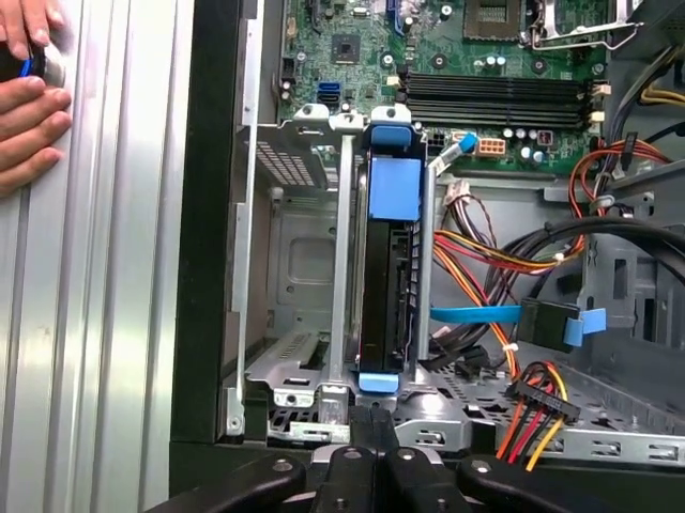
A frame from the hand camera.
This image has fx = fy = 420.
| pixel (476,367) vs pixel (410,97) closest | Pixel (476,367). |
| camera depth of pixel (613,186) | 29.2 cm. |
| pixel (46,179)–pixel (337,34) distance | 27.0 cm. |
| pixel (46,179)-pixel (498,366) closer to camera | Pixel (498,366). |
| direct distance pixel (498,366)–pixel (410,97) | 20.8 cm. |
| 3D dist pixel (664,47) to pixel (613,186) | 11.7 cm. |
